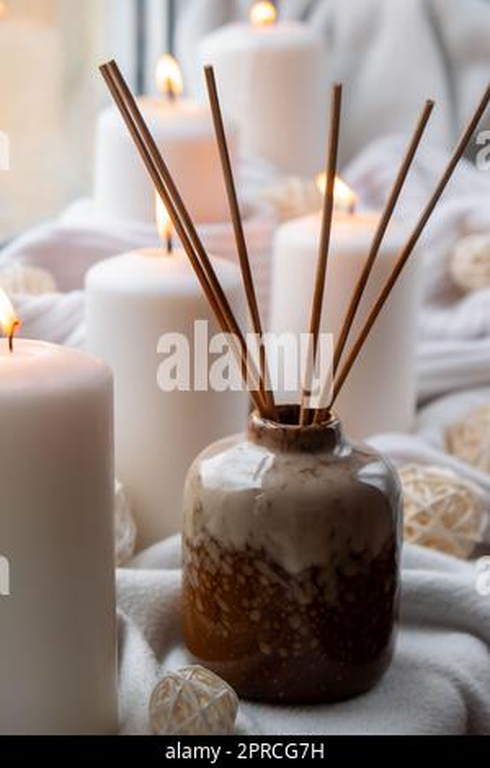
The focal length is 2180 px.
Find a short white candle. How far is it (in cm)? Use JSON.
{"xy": [139, 396], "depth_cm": 91.2}
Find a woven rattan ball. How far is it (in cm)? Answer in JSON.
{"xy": [441, 510], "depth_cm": 91.4}
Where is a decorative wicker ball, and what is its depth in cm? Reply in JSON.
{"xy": [193, 705], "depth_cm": 75.8}
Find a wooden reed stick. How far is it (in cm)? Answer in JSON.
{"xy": [240, 234], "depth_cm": 78.2}
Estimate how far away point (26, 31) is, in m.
1.23
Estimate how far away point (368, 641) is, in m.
0.79
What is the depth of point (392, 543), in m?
0.79
